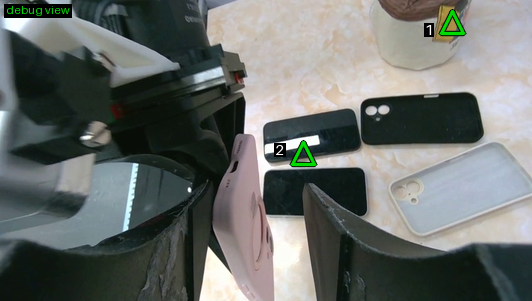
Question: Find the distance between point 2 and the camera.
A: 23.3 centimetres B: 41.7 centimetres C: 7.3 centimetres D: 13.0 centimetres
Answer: B

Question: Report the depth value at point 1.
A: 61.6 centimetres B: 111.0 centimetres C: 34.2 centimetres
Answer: C

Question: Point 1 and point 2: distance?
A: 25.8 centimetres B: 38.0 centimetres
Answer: A

